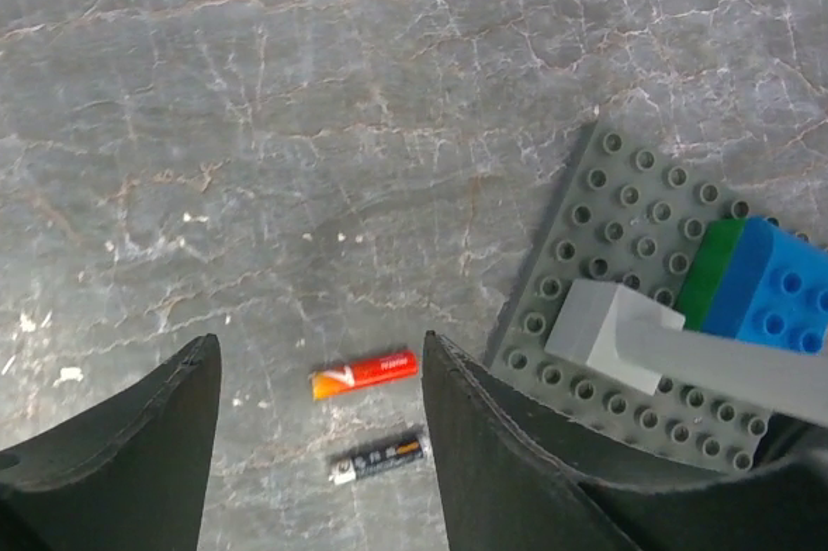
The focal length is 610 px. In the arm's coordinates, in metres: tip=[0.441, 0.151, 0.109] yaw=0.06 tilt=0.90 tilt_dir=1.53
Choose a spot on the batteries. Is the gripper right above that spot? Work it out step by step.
Batteries: pixel (366, 374)
Where the gripper would land: (291, 322)
Offset right in the picture ≈ 0.028 m
Offset up in the picture ≈ -0.020 m
Picture right, in the arm's axes = (cos(yaw), sin(yaw)) = (cos(0.06), sin(0.06)) = (0.998, 0.060)
Picture up, in the arm's axes = (-sin(yaw), cos(yaw)) = (-0.060, 0.998)
Move = offset right × picture right + offset up × picture up = 0.028 × (0.998, 0.060) + (-0.020) × (-0.060, 0.998) = (0.029, -0.018) m
Goal = tip + move = (0.441, 0.151) + (0.029, -0.018) = (0.470, 0.133) m
Length of the move = √(0.029² + (-0.018)²) = 0.034 m
Lined up (within 0.02 m)? 0.034 ≥ 0.02, so no
